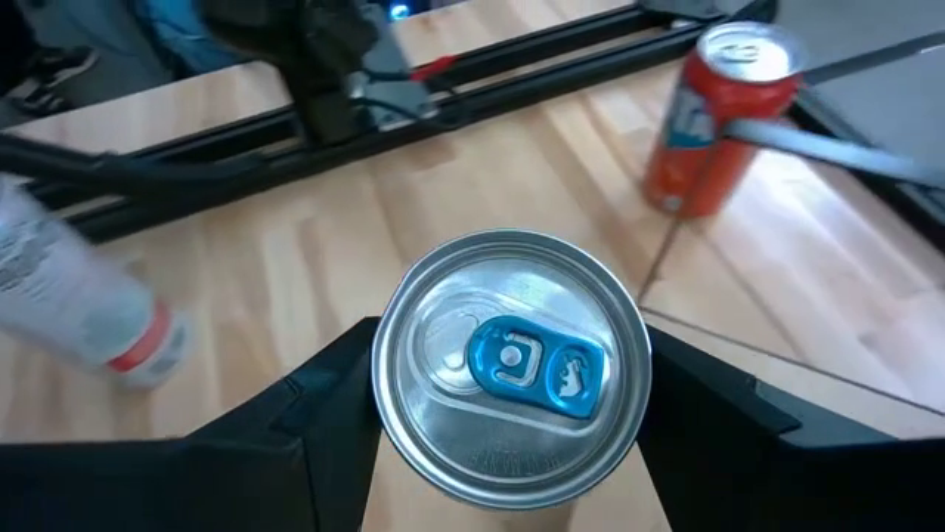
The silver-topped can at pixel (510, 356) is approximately 5.0 cm in width.
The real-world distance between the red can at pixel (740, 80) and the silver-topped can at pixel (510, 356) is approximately 26.1 cm.
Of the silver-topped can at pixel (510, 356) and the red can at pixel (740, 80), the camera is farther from the red can.
